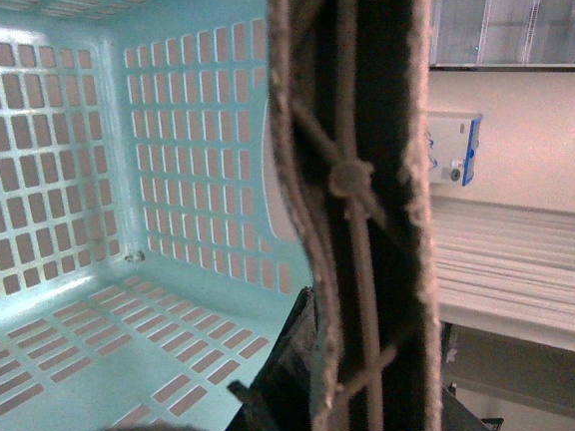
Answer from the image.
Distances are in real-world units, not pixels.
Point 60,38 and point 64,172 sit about 9.2 centimetres from each other.
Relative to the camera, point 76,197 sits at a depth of 30.4 centimetres.
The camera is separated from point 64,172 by 29.3 centimetres.
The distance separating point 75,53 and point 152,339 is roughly 20.9 centimetres.
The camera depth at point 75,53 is 28.1 centimetres.
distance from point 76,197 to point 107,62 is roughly 10.5 centimetres
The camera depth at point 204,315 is 29.9 centimetres.
